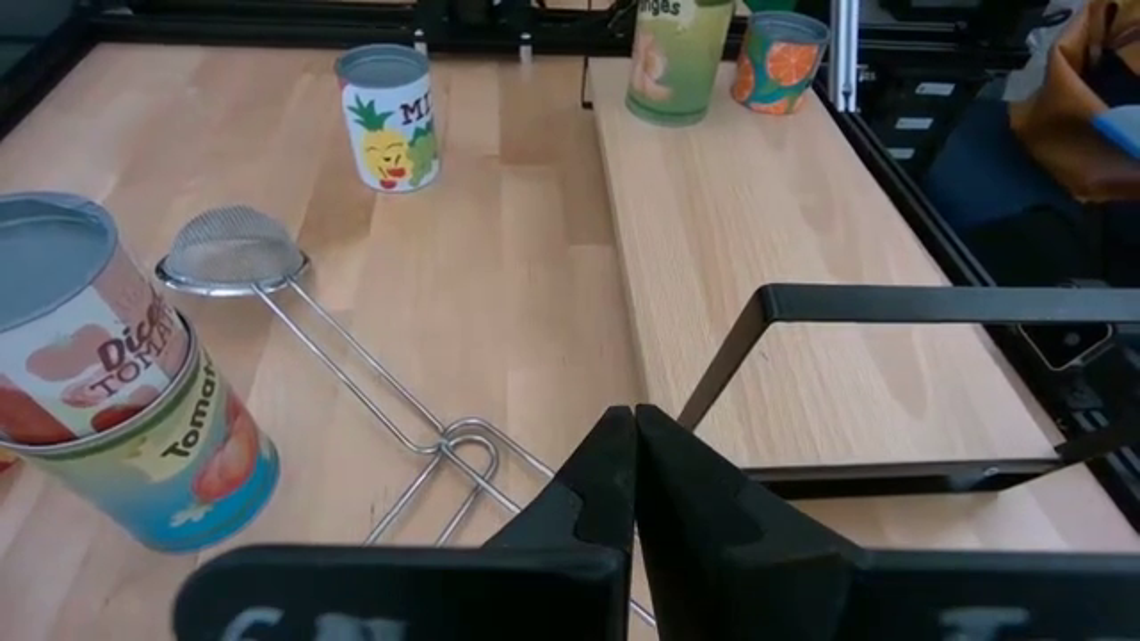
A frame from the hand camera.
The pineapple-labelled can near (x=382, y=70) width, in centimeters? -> Somewhere near 5.9 cm.
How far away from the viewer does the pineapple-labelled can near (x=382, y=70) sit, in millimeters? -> Maybe 396 mm.
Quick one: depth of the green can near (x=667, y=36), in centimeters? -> That's 40.0 cm.
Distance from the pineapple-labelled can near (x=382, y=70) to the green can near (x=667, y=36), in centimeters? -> Just about 19.9 cm.
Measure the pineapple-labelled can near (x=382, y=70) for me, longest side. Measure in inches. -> Around 4.0 in, longest side.
